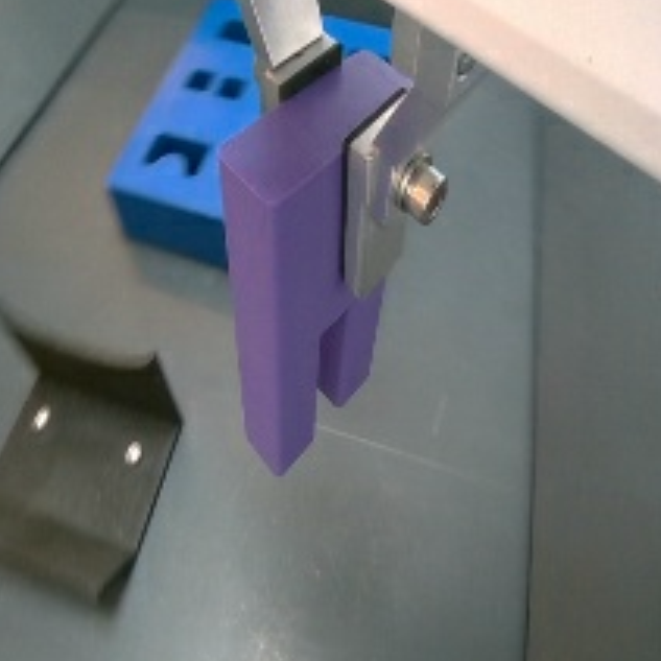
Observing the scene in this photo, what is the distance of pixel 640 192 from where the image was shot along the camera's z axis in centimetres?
36.9

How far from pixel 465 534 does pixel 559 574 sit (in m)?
0.058

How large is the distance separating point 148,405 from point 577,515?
0.942 feet

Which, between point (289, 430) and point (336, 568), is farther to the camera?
point (336, 568)

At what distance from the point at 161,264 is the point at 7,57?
26.2cm

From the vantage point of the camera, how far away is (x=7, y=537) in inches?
11.54

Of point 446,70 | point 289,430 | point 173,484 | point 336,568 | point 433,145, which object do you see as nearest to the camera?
point 446,70

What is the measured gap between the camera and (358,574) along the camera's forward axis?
0.318 m

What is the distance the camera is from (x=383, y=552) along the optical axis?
1.062ft

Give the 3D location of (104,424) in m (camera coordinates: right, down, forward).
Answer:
(-0.165, 0.052, 0.351)

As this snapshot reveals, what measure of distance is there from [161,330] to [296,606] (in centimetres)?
19.5

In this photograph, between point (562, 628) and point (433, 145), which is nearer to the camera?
point (562, 628)

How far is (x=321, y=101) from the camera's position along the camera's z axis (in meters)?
0.130

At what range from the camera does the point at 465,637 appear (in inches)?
11.93

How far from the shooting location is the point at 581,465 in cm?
31.7

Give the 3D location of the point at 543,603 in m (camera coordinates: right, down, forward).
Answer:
(0.129, 0.124, 0.299)

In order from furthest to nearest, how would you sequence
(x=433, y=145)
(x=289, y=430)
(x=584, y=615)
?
(x=433, y=145), (x=584, y=615), (x=289, y=430)

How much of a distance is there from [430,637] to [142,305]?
0.289 meters

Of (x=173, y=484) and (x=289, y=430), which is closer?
(x=289, y=430)

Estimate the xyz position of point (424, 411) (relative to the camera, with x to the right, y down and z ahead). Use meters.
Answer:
(0.070, 0.045, 0.368)

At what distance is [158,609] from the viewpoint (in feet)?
1.004

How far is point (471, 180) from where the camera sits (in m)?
0.471

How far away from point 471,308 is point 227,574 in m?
0.244
